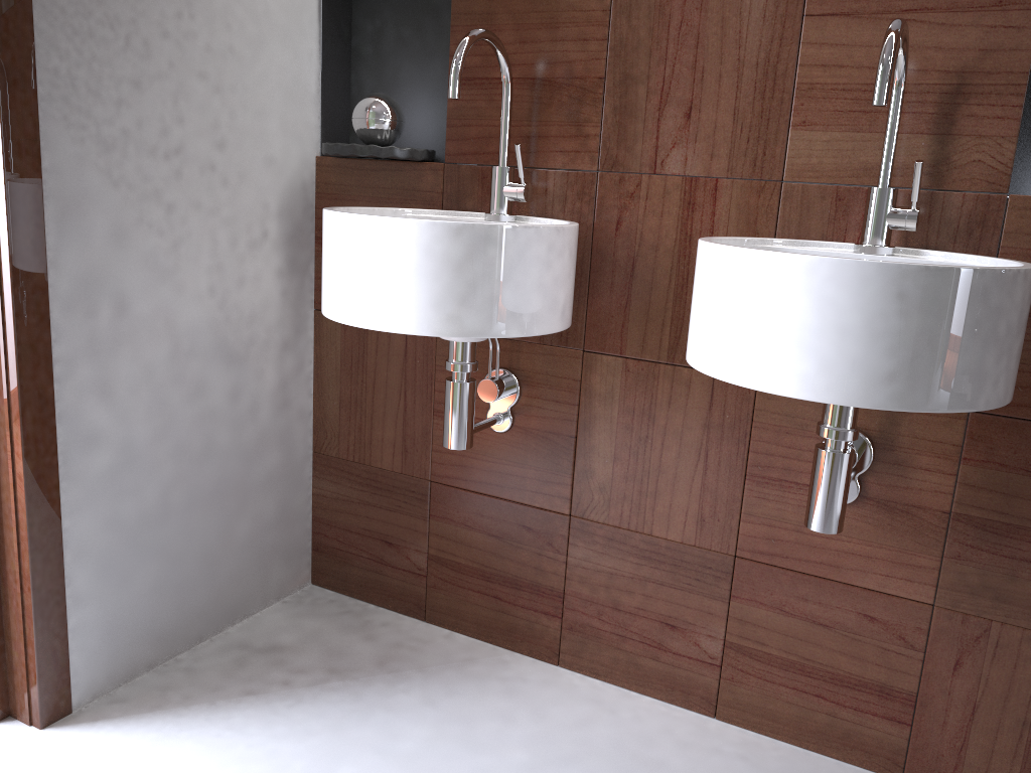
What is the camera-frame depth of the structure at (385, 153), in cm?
175.9
